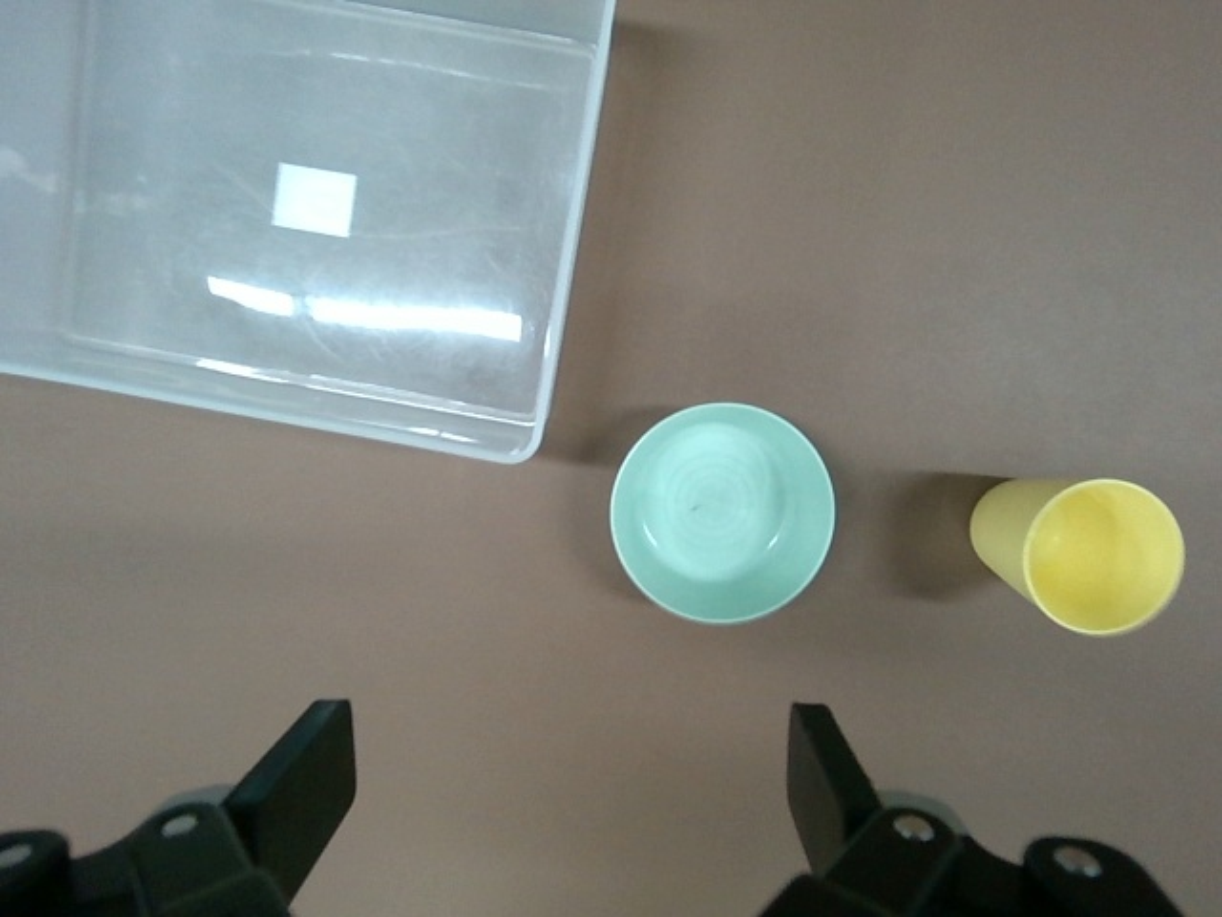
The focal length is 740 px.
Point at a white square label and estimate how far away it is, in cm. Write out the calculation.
Location: (316, 199)
Edges: (276, 194), (351, 206)
Size in pixels = sqrt((351 - 276)**2 + (206 - 194)**2) = 76 px
Actual size ~ 4.4 cm
Depth = focal length * actual size / size in pixels = 740 * 4.4 / 76 = 42.8 cm
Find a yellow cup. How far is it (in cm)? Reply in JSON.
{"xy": [1093, 549], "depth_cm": 40.3}
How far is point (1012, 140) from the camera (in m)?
0.414
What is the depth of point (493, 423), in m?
0.436
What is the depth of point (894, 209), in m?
0.420
